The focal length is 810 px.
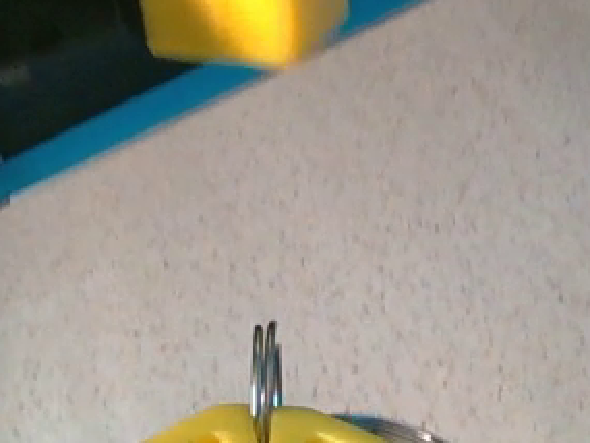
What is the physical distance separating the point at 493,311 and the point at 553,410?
0.07 m

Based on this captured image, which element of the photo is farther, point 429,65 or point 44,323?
point 429,65

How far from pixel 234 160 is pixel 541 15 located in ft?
0.90

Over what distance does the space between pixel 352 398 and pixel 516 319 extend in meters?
0.10

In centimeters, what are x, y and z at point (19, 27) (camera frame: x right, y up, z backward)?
(-5.5, 3.8, -15.5)

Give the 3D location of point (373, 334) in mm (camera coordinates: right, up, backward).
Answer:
(46, -67, -497)

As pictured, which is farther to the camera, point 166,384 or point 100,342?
point 100,342

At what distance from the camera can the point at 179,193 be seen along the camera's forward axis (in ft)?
2.09

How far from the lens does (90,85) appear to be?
743mm

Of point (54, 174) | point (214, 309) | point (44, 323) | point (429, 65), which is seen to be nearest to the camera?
point (214, 309)

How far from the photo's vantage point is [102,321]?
0.57 metres

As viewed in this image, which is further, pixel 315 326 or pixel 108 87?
pixel 108 87

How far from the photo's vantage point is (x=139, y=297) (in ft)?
1.89

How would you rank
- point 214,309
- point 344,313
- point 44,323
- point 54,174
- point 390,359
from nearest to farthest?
point 390,359, point 344,313, point 214,309, point 44,323, point 54,174

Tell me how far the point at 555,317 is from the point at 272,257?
0.19m

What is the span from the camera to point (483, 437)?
0.43 metres

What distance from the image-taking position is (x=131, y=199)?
64.9 cm

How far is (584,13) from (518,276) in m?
0.26

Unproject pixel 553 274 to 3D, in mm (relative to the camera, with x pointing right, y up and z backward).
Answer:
(151, -30, -488)

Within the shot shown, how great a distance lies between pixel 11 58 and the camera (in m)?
0.16

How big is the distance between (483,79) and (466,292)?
19.8cm

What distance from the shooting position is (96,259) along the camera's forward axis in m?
0.61

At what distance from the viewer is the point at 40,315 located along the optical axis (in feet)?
1.94
